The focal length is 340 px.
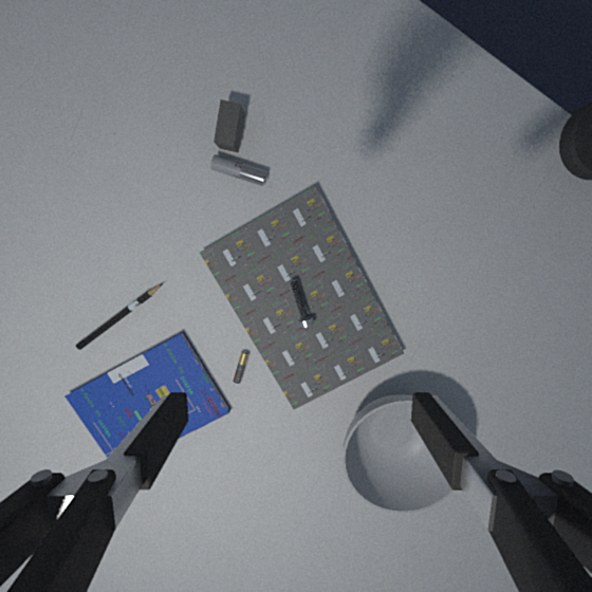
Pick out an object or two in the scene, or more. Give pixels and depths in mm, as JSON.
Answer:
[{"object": "battery", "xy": [240, 367], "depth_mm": 449}, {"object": "block", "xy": [229, 126], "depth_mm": 379}, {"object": "book", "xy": [325, 289], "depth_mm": 427}, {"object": "bolt", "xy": [301, 308], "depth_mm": 418}, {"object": "bowl", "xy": [391, 459], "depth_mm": 472}, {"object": "pencil", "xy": [116, 317], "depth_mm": 441}]

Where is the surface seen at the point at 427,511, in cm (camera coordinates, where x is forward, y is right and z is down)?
(49.3, 19.2, 31.4)

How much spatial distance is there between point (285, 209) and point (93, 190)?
0.243m

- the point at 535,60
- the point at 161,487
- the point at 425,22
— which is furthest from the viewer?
the point at 535,60

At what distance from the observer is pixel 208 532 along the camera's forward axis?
505 millimetres

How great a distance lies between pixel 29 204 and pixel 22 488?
46.4 centimetres

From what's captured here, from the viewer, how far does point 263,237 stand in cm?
41.7

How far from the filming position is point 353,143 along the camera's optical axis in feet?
1.341

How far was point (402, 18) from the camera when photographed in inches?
15.17

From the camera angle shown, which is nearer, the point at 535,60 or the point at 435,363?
the point at 435,363

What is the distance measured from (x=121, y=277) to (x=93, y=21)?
0.297 metres

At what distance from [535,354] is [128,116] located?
1.970ft

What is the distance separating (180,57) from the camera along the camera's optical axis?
1.298 feet

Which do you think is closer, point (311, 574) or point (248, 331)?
point (248, 331)

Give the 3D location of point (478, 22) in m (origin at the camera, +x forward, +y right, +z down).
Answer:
(1.117, 0.603, -0.904)

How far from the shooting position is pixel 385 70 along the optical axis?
0.395 m

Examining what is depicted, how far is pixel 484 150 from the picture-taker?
16.06 inches

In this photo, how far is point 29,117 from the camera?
0.410 m
